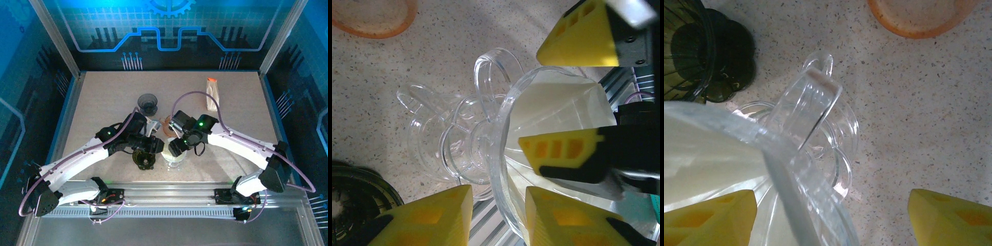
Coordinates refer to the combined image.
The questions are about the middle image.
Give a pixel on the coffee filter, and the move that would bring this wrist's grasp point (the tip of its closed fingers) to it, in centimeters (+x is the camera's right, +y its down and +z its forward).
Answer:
(557, 110), offset (4.2, -4.3, 4.8)

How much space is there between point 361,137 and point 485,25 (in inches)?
8.86

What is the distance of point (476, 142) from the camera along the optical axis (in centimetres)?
28.3

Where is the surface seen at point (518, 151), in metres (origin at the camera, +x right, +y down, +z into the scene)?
(0.019, 0.023, 0.167)

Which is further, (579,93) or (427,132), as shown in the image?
(427,132)

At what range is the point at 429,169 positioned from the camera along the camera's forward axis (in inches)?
9.68

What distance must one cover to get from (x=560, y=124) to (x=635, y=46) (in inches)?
2.81

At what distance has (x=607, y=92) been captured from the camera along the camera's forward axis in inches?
20.10

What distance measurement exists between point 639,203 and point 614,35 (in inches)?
25.37

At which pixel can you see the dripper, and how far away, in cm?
[459,148], 26.9 cm

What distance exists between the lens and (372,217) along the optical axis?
0.661ft

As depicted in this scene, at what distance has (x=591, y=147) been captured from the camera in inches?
3.56

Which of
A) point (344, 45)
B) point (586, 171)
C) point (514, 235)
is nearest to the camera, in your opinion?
point (586, 171)

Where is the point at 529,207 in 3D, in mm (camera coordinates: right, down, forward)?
(14, 36, 83)

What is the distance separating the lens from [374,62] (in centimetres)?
21.6

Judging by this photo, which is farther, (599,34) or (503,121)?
(599,34)

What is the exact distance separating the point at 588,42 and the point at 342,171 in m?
0.192

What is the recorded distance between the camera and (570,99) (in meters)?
0.134

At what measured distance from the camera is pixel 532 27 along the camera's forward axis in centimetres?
36.0
